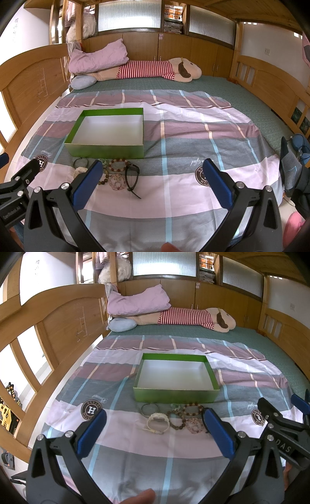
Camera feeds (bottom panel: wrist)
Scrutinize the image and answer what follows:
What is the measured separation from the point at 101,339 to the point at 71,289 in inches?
19.71

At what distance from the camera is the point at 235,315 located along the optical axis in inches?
44.35

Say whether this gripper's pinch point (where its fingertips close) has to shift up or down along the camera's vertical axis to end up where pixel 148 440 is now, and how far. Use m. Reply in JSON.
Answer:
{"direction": "down", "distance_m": 0.148}

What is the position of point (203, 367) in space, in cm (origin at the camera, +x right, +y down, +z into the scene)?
(21.8, -3.7, 51.4)

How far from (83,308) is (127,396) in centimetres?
62.6

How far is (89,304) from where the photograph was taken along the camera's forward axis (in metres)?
0.61

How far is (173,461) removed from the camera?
247 millimetres

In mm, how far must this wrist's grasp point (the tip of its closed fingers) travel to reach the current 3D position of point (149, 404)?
275

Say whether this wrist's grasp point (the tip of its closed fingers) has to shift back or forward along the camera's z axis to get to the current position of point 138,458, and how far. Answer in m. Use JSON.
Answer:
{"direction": "forward", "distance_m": 0.127}

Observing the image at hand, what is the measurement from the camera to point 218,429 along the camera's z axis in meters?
0.08

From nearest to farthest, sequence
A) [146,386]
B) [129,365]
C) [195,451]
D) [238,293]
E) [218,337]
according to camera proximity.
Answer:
[195,451], [146,386], [129,365], [218,337], [238,293]

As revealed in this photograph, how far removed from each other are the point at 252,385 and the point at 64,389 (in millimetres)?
906

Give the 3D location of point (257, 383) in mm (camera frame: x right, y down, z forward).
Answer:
(516, 40, 434)

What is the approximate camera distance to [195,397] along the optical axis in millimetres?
367

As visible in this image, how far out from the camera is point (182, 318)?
1012mm

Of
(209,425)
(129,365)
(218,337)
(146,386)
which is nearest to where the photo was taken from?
(209,425)

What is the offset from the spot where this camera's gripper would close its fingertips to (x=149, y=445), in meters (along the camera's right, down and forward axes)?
(-0.015, 0.157, 0.158)

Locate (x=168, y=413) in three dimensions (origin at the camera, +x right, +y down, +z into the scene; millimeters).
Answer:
(41, 123, 367)

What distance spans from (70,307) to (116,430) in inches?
25.28

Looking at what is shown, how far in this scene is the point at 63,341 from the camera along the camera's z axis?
1.473ft

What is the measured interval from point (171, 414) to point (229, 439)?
314mm

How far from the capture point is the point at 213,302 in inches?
42.48

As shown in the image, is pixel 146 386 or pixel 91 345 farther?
pixel 91 345

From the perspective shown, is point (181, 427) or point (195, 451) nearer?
point (195, 451)

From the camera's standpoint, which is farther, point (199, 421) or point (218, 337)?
point (218, 337)

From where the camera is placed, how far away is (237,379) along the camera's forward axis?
463mm

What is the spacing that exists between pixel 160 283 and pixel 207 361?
1.07 m
